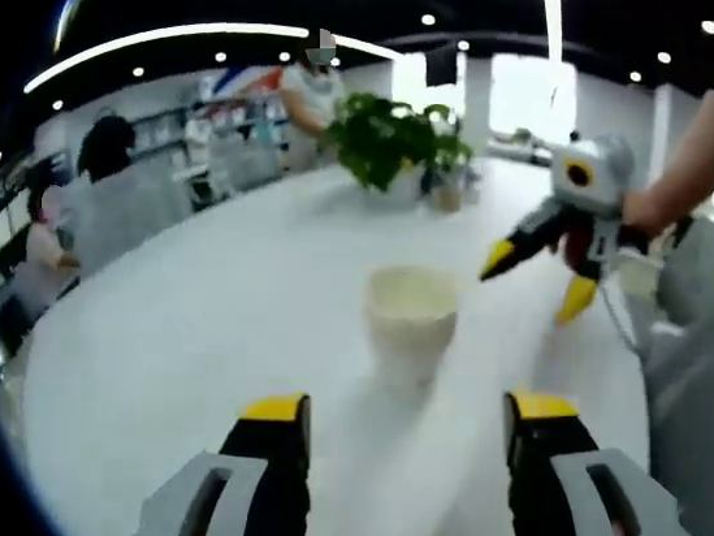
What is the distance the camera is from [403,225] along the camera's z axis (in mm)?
602

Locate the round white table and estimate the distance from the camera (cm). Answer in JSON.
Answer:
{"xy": [216, 323], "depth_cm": 35.9}

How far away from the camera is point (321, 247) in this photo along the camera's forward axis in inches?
20.92

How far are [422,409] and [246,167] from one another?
2.700 meters

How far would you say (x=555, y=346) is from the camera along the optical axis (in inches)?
10.32

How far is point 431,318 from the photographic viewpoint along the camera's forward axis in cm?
17.6

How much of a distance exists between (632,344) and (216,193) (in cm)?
277.5

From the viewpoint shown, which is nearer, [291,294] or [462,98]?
[291,294]

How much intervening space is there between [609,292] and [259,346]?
0.557 m

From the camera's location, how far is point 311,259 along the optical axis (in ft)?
1.622

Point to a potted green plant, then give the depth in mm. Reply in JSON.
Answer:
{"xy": [398, 147], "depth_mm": 593}

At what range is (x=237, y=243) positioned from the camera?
0.591 m

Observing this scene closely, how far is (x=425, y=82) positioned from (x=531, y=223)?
224.2 cm

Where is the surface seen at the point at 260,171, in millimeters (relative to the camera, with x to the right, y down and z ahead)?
(-976, -949, 2515)

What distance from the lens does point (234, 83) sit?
3.871 metres

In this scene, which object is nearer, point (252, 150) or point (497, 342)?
point (497, 342)

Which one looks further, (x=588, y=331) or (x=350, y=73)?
(x=350, y=73)

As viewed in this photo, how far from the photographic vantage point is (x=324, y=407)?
9.47 inches

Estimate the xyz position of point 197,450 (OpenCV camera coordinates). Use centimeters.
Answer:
(-16.5, 17.1, 19.3)
